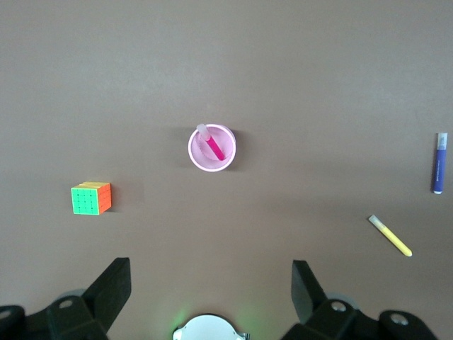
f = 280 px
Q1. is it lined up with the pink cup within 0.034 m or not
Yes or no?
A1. No

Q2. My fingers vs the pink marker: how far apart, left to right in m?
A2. 0.038 m to the left

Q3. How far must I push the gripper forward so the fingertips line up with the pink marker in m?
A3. Approximately 0.349 m

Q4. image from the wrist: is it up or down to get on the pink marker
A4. Up

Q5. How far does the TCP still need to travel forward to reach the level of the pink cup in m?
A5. Approximately 0.429 m

